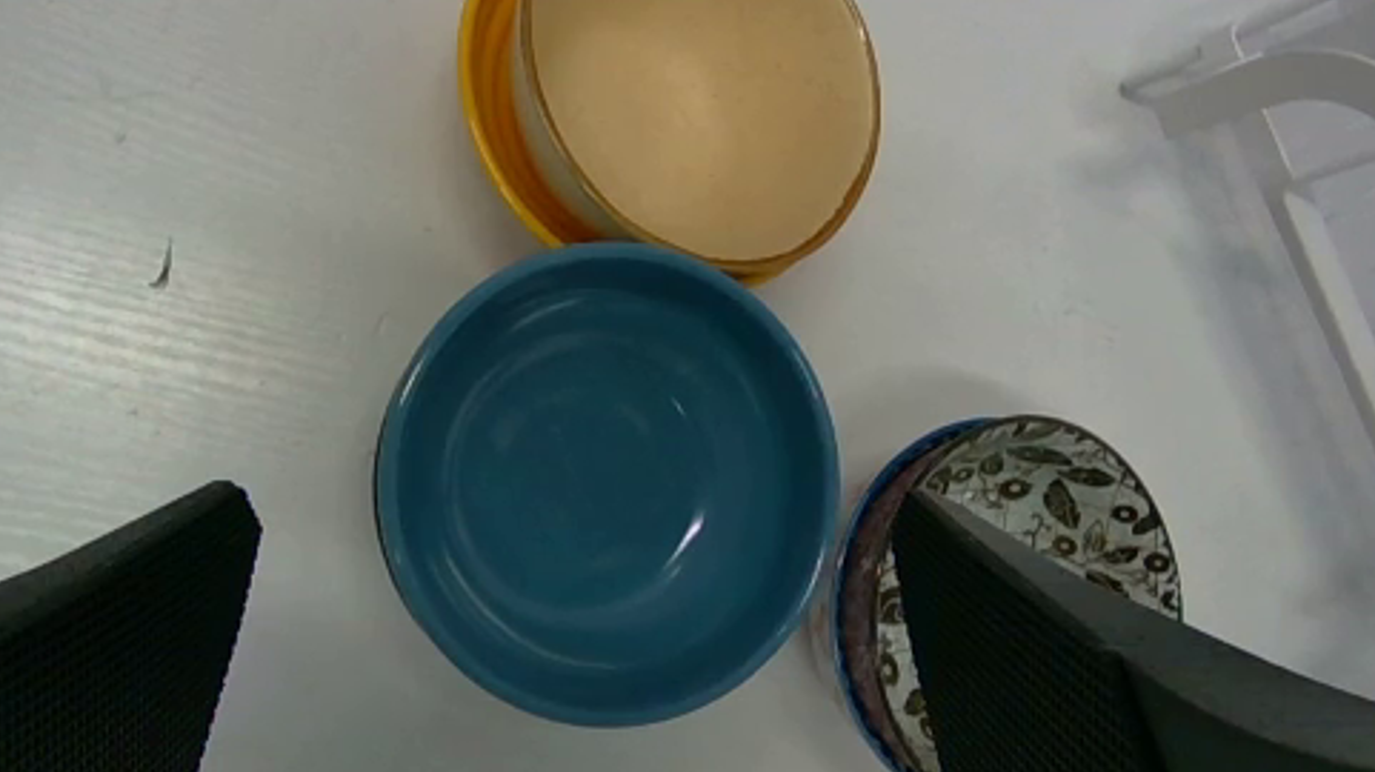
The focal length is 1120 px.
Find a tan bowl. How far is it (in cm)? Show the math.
Location: (698, 61)
Edge pixels: (460, 24), (878, 108)
Span in the image = √((878 - 460)² + (108 - 24)²) = 426 px
Physical span ≈ 12.1 cm
Distance from the camera = focal length × physical span / span in the image = 1120 × 12.1 / 426 = 31.8 cm
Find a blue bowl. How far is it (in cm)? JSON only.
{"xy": [604, 478], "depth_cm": 30.9}
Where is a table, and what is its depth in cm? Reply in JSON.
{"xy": [47, 27], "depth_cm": 31.3}
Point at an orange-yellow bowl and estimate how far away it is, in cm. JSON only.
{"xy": [481, 55], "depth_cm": 30.2}
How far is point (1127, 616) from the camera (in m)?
0.099
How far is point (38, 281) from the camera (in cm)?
30.7
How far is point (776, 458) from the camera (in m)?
0.301
